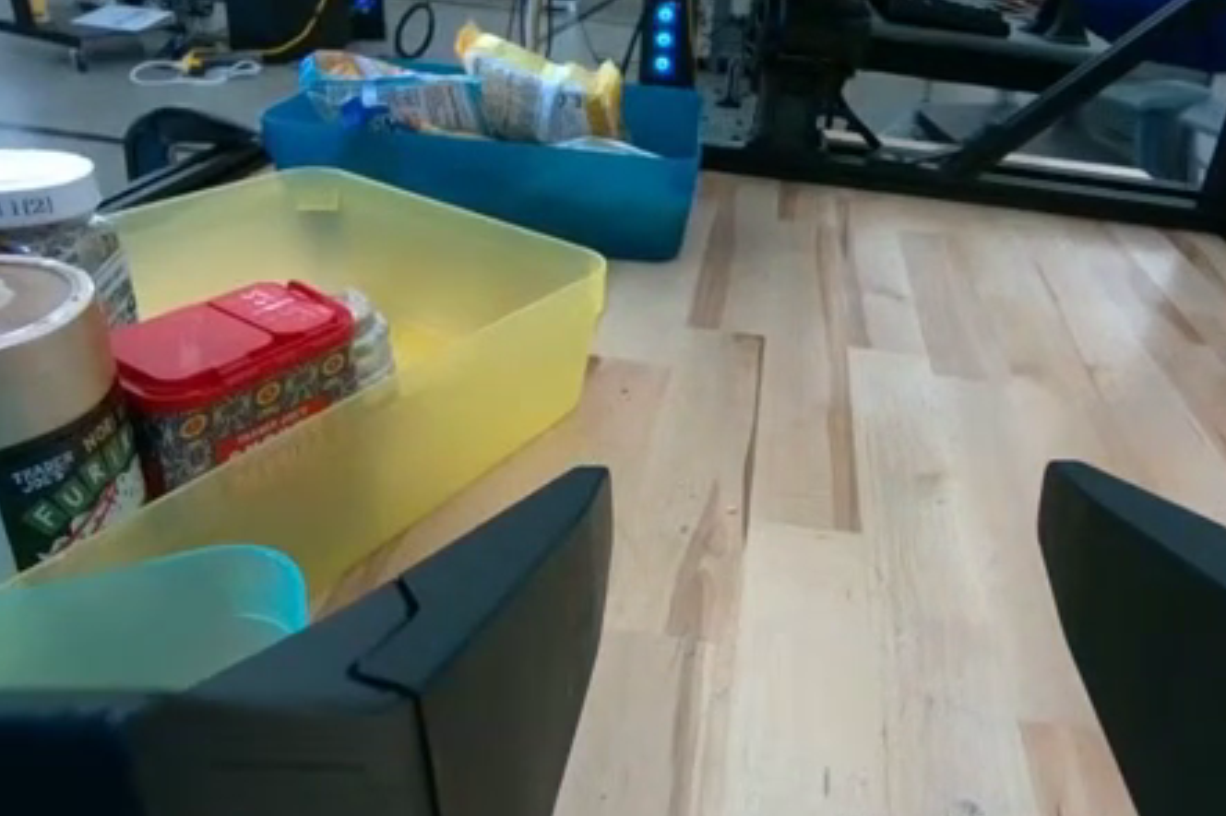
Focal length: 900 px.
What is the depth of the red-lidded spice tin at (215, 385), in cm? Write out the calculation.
True span ≈ 6.1 cm
Opposite edges: (133, 412), (349, 343)
Span in pixels = √((349 - 133)² + (412 - 343)²) = 227 px
Distance from the camera = focal length · true span / span in pixels = 900 · 6.1 / 227 = 24.2 cm
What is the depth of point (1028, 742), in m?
0.266
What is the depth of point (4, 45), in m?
4.038
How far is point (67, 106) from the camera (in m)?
3.425
